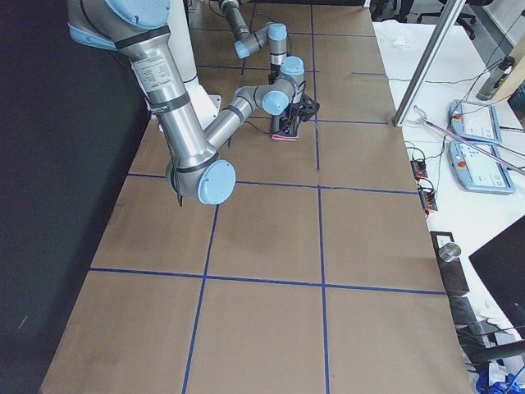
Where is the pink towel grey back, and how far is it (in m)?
(277, 136), 1.391 m
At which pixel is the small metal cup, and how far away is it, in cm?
(449, 252), 108.0 cm
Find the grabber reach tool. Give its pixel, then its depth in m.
(421, 116), 1.626 m
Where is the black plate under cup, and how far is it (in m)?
(453, 274), 1.064 m
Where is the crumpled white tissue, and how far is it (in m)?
(399, 43), 2.036 m
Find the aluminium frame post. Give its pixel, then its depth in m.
(453, 12), 1.013 m
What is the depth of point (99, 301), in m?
0.98
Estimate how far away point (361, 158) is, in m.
1.33
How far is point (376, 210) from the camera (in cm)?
117.6
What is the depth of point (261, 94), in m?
0.99
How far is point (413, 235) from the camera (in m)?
1.11
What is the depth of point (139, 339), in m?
0.91
